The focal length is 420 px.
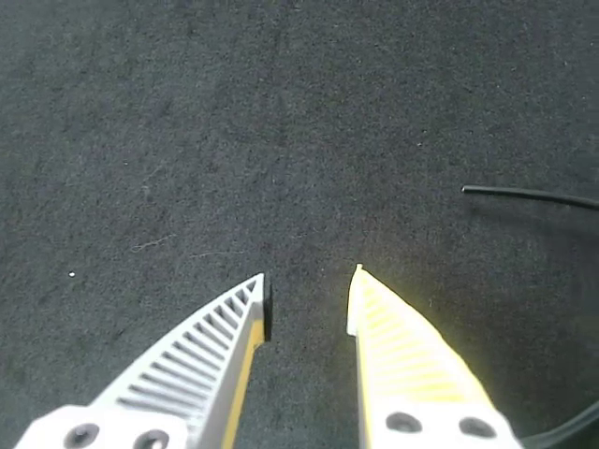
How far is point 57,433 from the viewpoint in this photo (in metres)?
0.070

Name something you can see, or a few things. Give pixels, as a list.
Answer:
- thin black wire (529, 195)

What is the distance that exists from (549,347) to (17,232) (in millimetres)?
240

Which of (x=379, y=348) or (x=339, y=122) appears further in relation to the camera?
(x=339, y=122)

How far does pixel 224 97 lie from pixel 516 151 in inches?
5.60

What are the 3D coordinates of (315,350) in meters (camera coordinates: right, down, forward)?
(0.011, 0.054, 0.173)

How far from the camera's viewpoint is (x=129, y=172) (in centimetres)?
21.2

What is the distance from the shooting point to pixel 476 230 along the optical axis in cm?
18.2

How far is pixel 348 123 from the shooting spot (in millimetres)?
207

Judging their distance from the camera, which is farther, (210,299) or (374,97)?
(374,97)

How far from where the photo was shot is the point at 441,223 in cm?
18.5

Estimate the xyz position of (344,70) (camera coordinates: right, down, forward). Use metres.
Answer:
(0.028, -0.075, 0.218)

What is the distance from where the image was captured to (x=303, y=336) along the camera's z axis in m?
0.175

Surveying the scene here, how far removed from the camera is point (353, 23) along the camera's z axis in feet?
0.747

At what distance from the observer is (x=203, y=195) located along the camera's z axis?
0.665 feet

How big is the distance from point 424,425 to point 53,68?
10.18 inches

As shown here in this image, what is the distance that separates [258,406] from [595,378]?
0.128 metres

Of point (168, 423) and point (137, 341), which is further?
point (137, 341)
